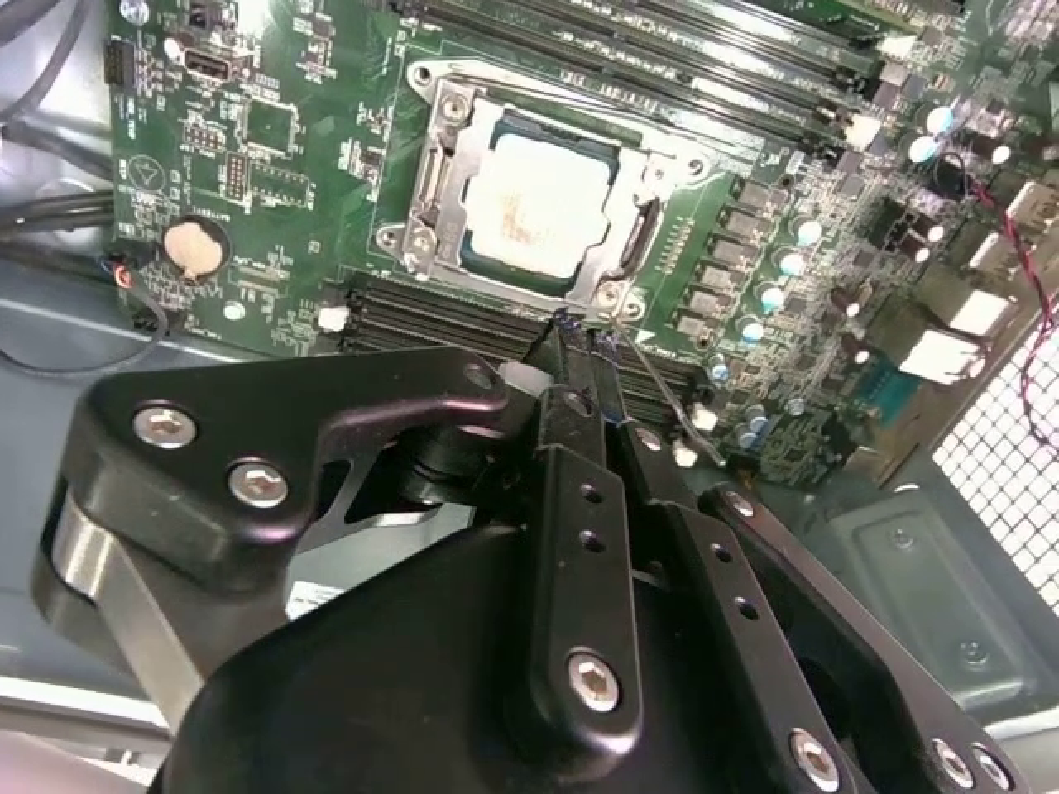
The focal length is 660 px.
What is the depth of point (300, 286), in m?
0.247
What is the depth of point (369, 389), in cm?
9.3
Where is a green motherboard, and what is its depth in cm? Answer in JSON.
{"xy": [733, 177], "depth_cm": 22.2}
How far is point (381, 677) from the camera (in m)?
0.060
